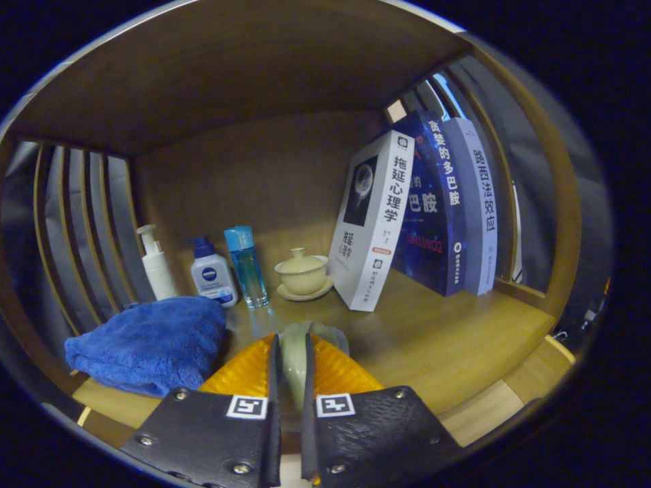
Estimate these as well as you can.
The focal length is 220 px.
**Question:** Distance from the spot at (361, 240) to the blue towel at (154, 341)? (in cm)
**Answer:** 25.5

**Question:** distance from camera to the spot at (472, 250)? (in cm)
**Answer:** 23.1

**Question:** Between the lidded teacup at (301, 272) and the wooden countertop at (451, 346), how far is it? (in cm)
**Answer:** 21.0

**Question:** distance from camera to the wooden countertop at (451, 346)? (in cm)
**Answer:** 16.1

**Question:** Does the lidded teacup at (301, 272) or the blue towel at (154, 341) sit farther from the camera?
**Answer:** lidded teacup

**Question:** which one closer to camera, the pale green cup at (295, 353) or the spot at (146, 292)?
**Answer:** pale green cup at (295, 353)

**Question:** Tell me the distance from the viewpoint to the spot at (361, 240). (in cm)
**Answer:** 27.0

**Question:** Tell me the distance from the camera to the spot at (229, 299). (in cm)
**Answer:** 31.5

